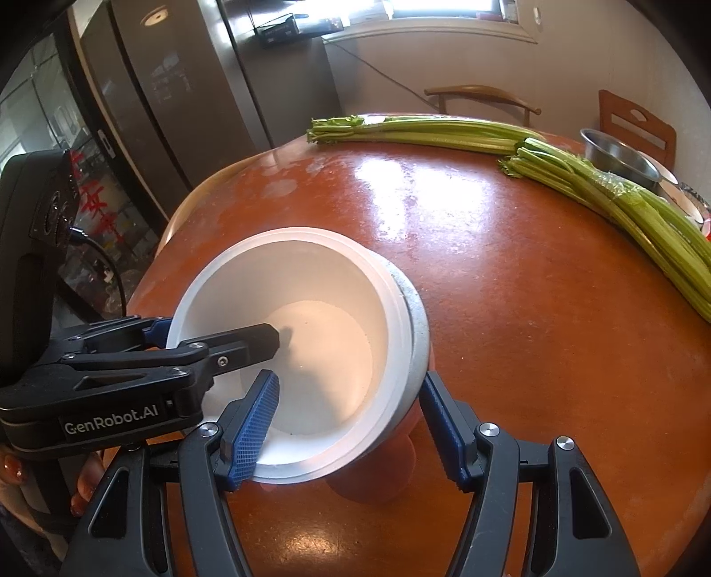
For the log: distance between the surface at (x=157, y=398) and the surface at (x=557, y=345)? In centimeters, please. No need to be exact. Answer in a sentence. Measured in 3D, the distance from the surface at (x=157, y=398) to the surface at (x=557, y=345) is 24 cm.
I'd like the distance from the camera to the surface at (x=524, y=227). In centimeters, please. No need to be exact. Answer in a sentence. Along the camera's viewing axis, the surface at (x=524, y=227) is 24 cm out.
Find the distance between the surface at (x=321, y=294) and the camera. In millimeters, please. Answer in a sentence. The surface at (x=321, y=294) appears at a camera distance of 144 mm.
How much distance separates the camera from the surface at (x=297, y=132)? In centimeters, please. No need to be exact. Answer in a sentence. From where the picture was taken, the surface at (x=297, y=132) is about 87 cm away.
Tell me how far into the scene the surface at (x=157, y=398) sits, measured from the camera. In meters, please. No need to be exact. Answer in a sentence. The distance between the lens and the surface at (x=157, y=398) is 0.06 m.
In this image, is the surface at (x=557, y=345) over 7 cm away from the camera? yes
